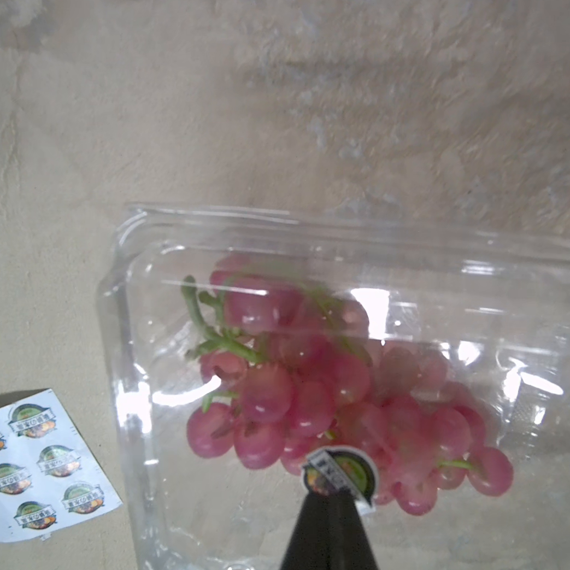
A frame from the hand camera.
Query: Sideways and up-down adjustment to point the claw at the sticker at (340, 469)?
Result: Right 0.002 metres, then up 0.007 metres
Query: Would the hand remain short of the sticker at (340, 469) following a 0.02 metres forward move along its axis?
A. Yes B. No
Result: B. No
